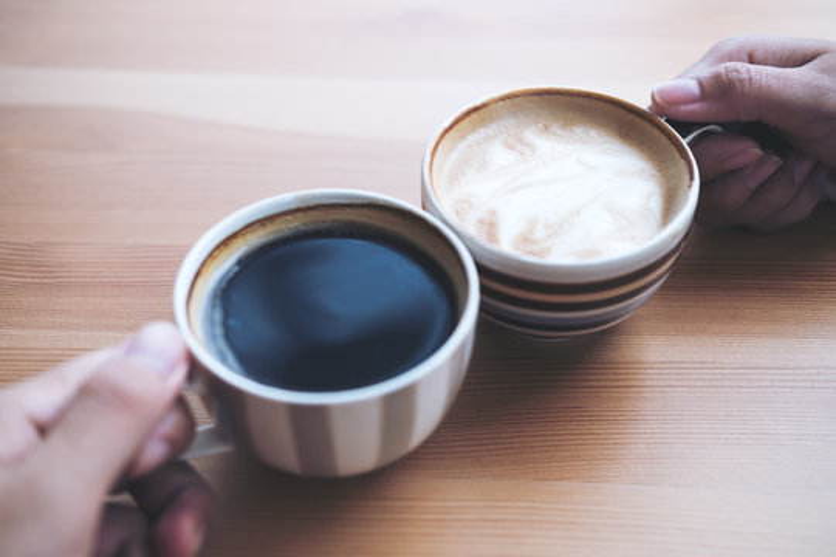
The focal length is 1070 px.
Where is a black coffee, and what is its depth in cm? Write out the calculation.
Pixel: (330, 311)
Opposite edges: (209, 327), (451, 299)
Span in the image = sqrt((451 - 209)^2 + (327 - 299)^2) = 244 px
Actual span: about 7.8 cm
Distance = focal length * actual span / span in the image = 1070 * 7.8 / 244 = 34.2 cm
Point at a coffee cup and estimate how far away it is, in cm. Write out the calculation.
Pixel: (325, 330)
Opposite edges: (192, 376), (477, 277)
Span in the image = sqrt((477 - 192)^2 + (376 - 277)^2) = 302 px
Actual span: about 9.5 cm
Distance = focal length * actual span / span in the image = 1070 * 9.5 / 302 = 33.7 cm
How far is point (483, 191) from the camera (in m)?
0.393
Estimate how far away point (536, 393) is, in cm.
37.6
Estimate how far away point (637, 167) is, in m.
0.398
